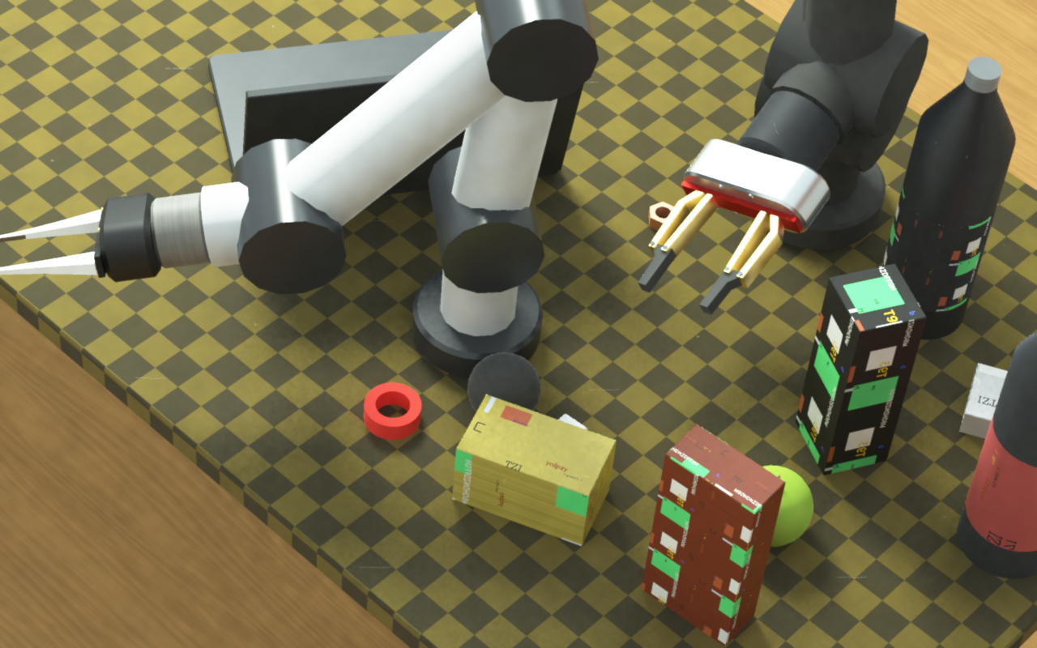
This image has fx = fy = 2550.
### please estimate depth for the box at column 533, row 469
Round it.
2.2 m

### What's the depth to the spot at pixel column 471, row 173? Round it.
2.2 m

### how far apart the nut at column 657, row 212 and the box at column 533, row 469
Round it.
0.4 m

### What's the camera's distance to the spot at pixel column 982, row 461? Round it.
2.2 m

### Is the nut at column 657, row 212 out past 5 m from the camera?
nope

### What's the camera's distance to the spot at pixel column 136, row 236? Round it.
2.2 m

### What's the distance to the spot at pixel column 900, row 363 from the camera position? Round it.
2.2 m

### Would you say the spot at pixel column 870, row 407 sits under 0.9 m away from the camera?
nope

